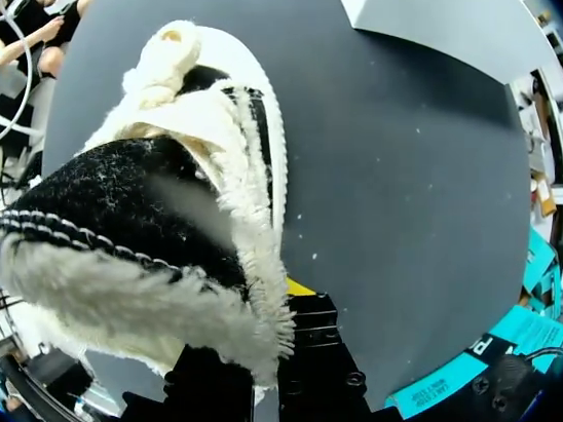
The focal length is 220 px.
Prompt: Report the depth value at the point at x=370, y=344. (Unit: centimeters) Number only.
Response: 15.6

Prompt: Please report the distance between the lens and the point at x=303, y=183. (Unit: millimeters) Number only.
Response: 146

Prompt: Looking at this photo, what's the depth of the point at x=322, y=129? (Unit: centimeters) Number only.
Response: 14.4

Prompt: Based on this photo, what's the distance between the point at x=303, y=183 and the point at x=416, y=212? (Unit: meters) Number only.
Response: 0.097

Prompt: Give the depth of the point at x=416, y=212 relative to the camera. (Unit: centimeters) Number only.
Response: 15.2

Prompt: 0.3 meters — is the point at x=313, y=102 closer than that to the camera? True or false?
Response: True

